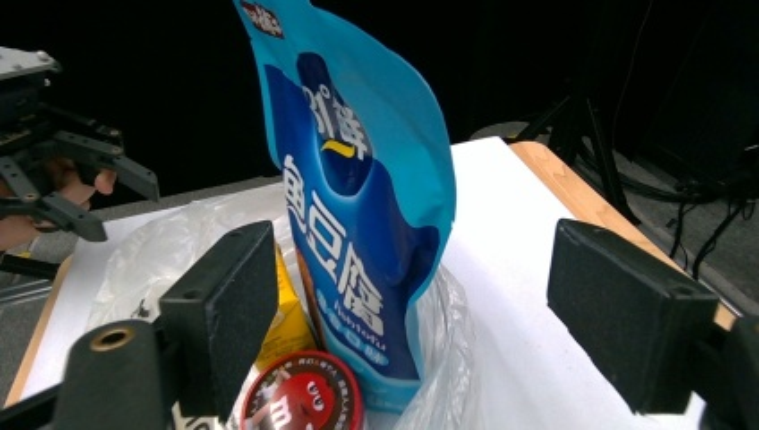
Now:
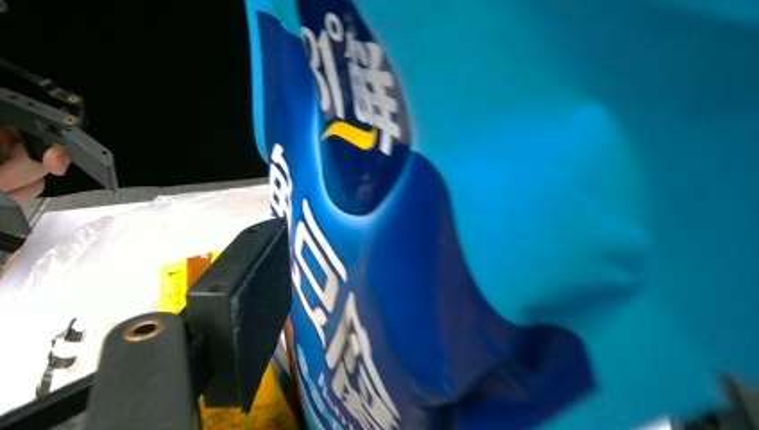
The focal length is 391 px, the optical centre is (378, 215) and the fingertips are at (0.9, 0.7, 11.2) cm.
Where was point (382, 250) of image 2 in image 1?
[364, 213]
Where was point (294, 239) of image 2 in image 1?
[308, 217]
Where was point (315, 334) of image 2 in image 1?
[329, 277]
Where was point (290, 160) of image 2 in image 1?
[300, 165]
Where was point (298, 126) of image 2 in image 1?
[303, 143]
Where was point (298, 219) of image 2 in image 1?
[310, 204]
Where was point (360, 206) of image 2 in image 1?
[350, 190]
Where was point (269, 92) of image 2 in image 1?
[278, 118]
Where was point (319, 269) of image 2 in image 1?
[328, 233]
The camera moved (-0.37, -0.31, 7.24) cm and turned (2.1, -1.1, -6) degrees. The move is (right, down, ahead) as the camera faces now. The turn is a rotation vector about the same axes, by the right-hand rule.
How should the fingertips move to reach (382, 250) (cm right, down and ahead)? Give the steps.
In image 1: (364, 213)
Lens distortion: small
Without the rotation = (364, 213) rotated by (-2.1, 1.1, 6) degrees = (371, 226)
Disparity in y = 226 - 250 = -24 px
Pixels from centre = 226 - 215 = 11 px
Depth = (focal length × move down - pixels from centre × move ahead) / disparity = (391 × (-0.31) - 11 × 7.24) / (-24) = (-121.21 - 79.64) / (-24) = -200.85 / (-24) = 8.4 cm
Right of the camera = (x - centre x) × depth / focal length = (382 - 378) × 8.4 / 391 = 0.1 cm
Down from the camera = (y - centre y) × depth / focal length = (250 - 215) × 8.4 / 391 = 0.8 cm
From the fingertips = (right, down, depth) - fingertips = (0.1, 0.8, 8.4) - (0.9, 0.7, 11.2) = (-0.8, 0.1, -2.8) cm
Between the fingers? maybe
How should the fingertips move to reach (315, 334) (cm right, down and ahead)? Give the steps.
In image 1: (329, 277)
Lens distortion: small
Without the rotation = (329, 277) rotated by (-2.1, 1.1, 6) degrees = (329, 286)
Disparity in y = 286 - 334 = -48 px
Pixels from centre = 286 - 215 = 71 px
Depth = (focal length × move down - pixels from centre × move ahead) / disparity = (391 × (-0.31) - 71 × 7.24) / (-48) = (-121.21 - 514.04) / (-48) = -635.25 / (-48) = 13.2 cm
Right of the camera = (x - centre x) × depth / focal length = (315 - 378) × 13.2 / 391 = -2.1 cm
Down from the camera = (y - centre y) × depth / focal length = (334 - 215) × 13.2 / 391 = 4.0 cm
From the fingertips = (right, down, depth) - fingertips = (-2.1, 4.0, 13.2) - (0.9, 0.7, 11.2) = (-3.0, 3.3, 2.0) cm
Between the fingers? no
